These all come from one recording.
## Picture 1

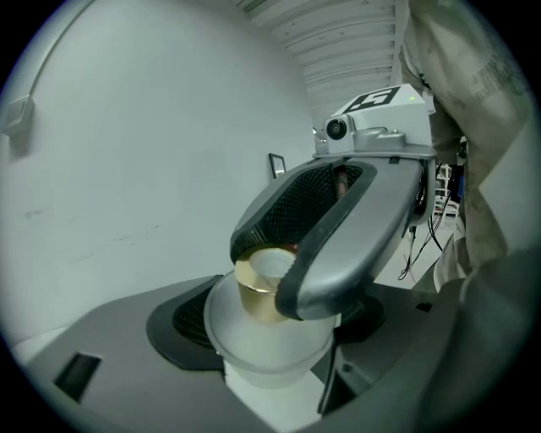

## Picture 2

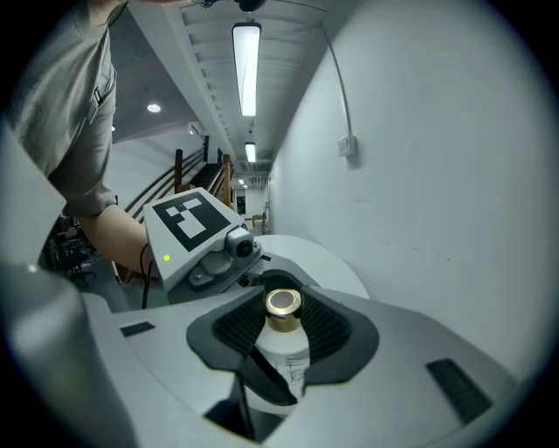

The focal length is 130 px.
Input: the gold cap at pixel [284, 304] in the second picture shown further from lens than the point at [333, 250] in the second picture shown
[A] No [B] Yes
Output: A
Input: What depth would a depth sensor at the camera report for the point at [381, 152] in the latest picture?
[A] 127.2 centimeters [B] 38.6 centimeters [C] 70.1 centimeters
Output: B
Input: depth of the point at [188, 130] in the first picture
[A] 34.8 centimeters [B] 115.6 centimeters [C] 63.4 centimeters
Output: A
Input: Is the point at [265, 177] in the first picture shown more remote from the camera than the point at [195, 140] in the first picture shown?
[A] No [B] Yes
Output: B
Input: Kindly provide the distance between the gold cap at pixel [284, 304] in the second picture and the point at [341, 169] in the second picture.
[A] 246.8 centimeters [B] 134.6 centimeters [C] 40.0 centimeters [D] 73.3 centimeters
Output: D
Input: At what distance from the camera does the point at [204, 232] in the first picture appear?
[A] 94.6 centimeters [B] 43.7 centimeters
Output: B
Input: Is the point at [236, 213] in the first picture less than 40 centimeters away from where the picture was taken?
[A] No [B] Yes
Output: A
